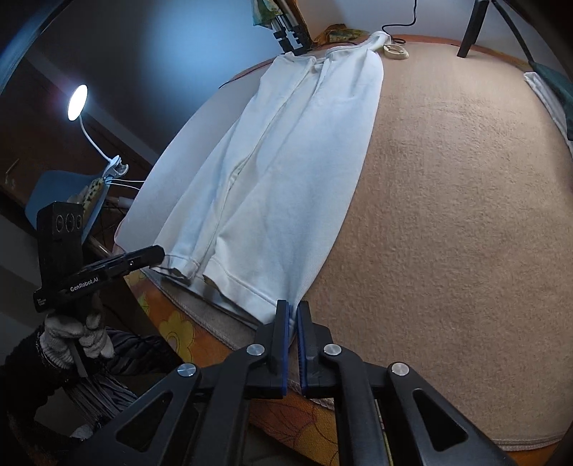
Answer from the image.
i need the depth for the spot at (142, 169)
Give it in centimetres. Approx. 128.3 centimetres.
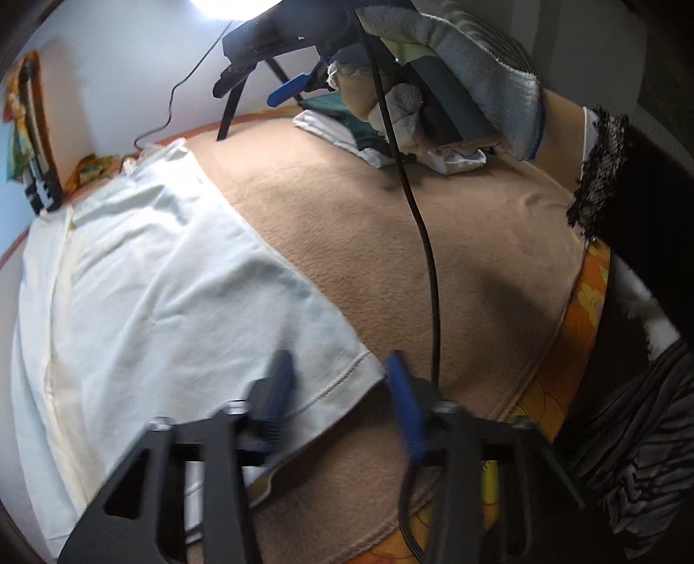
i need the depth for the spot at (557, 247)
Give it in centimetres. Approx. 19.7 centimetres.
